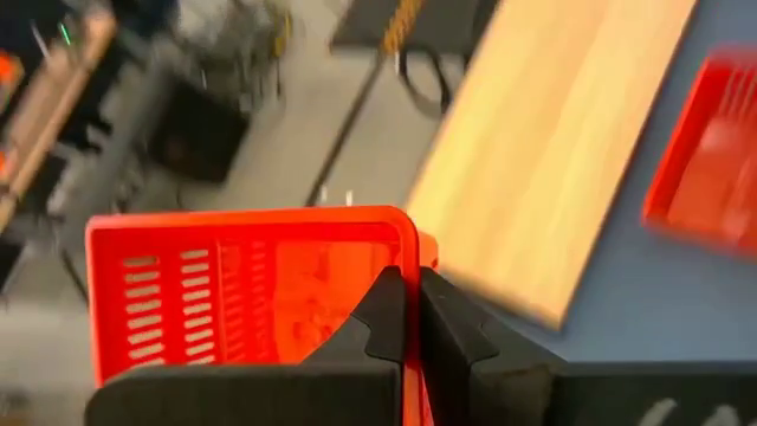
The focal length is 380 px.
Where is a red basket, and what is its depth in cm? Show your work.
Position in the image: (700, 206)
Endpoints: (700, 70), (700, 239)
Apparent span = 239 - 70 = 169 px
True span: about 14.3 cm
Distance from the camera = focal length * true span / apparent span = 380 * 14.3 / 169 = 32.2 cm
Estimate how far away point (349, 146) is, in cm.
206.2
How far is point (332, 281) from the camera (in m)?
0.16
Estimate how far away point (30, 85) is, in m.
2.17
